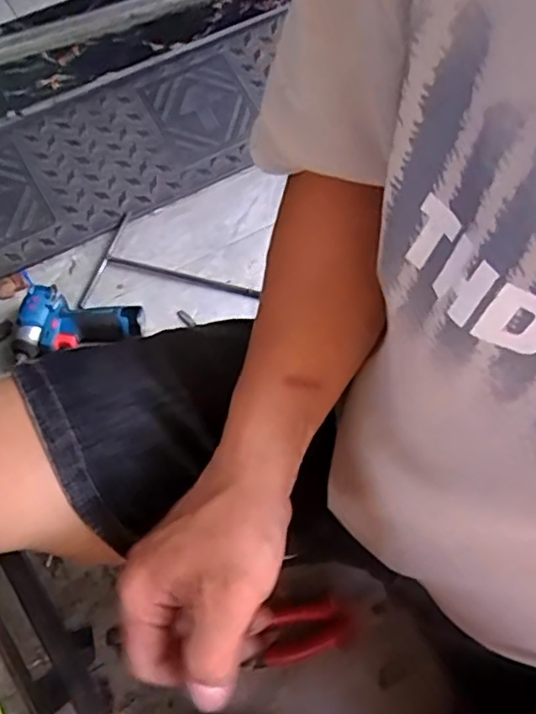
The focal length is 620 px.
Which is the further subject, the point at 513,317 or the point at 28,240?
the point at 28,240

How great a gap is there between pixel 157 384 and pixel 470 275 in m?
0.211

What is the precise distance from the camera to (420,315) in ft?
1.001

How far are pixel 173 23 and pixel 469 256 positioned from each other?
1129 millimetres

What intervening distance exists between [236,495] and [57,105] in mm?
972

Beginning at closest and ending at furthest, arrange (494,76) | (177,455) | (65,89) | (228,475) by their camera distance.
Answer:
(494,76), (228,475), (177,455), (65,89)

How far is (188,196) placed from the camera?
3.518 ft

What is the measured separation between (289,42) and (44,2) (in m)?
1.131

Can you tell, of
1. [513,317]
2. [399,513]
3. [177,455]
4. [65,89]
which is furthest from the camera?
[65,89]

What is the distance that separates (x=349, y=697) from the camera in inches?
27.12

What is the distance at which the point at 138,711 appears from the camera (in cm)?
67.2

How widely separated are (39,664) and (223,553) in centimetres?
53.1

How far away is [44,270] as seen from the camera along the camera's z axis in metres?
0.986

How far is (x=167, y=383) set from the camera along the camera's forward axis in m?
0.404

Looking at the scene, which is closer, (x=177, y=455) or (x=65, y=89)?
(x=177, y=455)

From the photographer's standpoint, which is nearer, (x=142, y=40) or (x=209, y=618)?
(x=209, y=618)

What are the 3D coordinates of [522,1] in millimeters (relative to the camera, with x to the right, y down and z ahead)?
(82, -115, 215)

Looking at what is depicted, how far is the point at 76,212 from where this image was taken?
3.341 ft

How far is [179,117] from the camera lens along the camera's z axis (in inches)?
44.16

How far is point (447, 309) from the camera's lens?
285 millimetres

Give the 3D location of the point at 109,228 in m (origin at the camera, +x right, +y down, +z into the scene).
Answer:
(-0.264, -0.213, 1.028)

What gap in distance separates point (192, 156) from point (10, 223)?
33.0 cm

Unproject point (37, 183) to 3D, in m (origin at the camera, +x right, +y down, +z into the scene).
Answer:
(-0.384, -0.287, 1.024)
